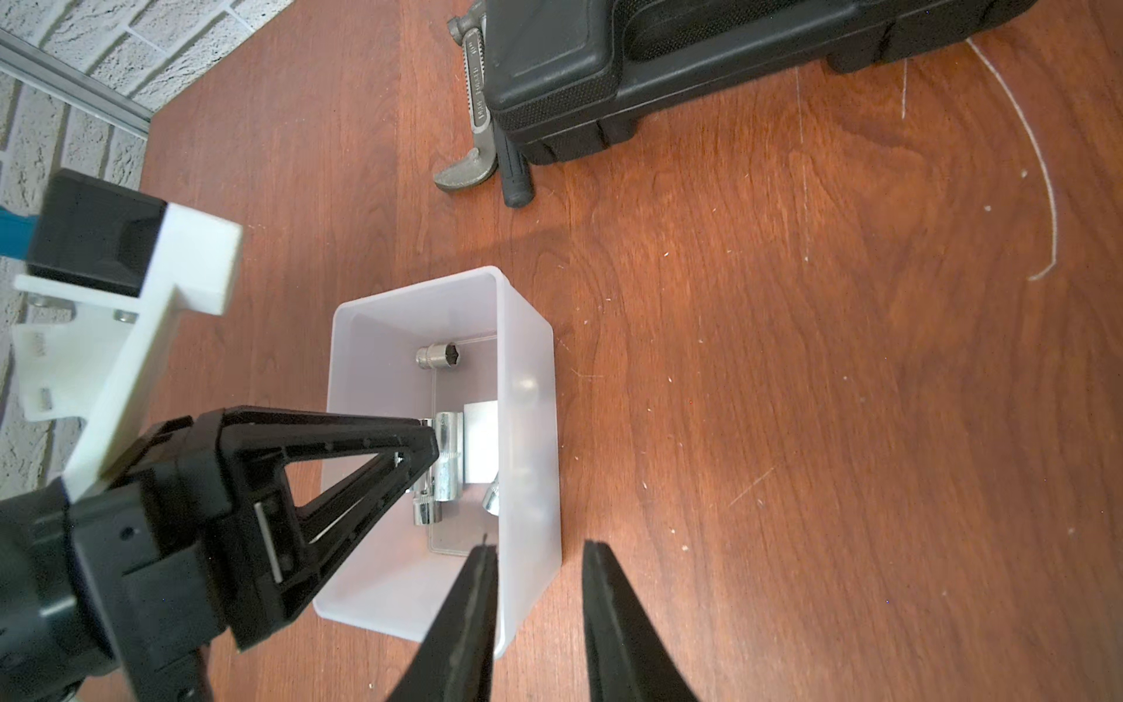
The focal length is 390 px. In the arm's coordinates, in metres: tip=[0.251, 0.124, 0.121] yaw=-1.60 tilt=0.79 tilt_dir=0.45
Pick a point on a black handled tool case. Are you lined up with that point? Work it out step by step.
Black handled tool case: at (607, 67)
Spot straight below the gripper: (643, 502)
Gap right in the picture ≈ 0.005 m (as if seen from straight overhead; perspective puts the point's pixel left of the landing spot)
Gap up in the picture ≈ 0.186 m
Picture right, in the arm's axes = (cos(yaw), sin(yaw)) = (cos(-1.60), sin(-1.60)) = (-0.029, -1.000)
Picture up, in the arm's axes = (-sin(yaw), cos(yaw)) = (1.000, -0.029)
Move = gap right × picture right + gap up × picture up = 0.005 × (-0.029, -1.000) + 0.186 × (1.000, -0.029) = (0.186, -0.010) m
Goal = tip + move = (0.251, 0.124) + (0.186, -0.010) = (0.437, 0.114) m
Distance to move = √(0.186² + (-0.010)²) = 0.186 m
Lined up (within 0.02 m)? 0.186 ≥ 0.02, so no
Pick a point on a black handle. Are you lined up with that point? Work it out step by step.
Black handle: at (517, 176)
Spot straight below the gripper: (643, 502)
Gap right in the picture ≈ -0.069 m
Gap up in the picture ≈ 0.182 m
Picture right, in the arm's axes = (cos(yaw), sin(yaw)) = (cos(-1.60), sin(-1.60)) = (-0.029, -1.000)
Picture up, in the arm's axes = (-sin(yaw), cos(yaw)) = (1.000, -0.029)
Move = gap right × picture right + gap up × picture up = -0.069 × (-0.029, -1.000) + 0.182 × (1.000, -0.029) = (0.184, 0.064) m
Goal = tip + move = (0.251, 0.124) + (0.184, 0.064) = (0.435, 0.188) m
Distance to move = √(0.184² + 0.064²) = 0.195 m
Lined up (within 0.02 m)? 0.195 ≥ 0.02, so no
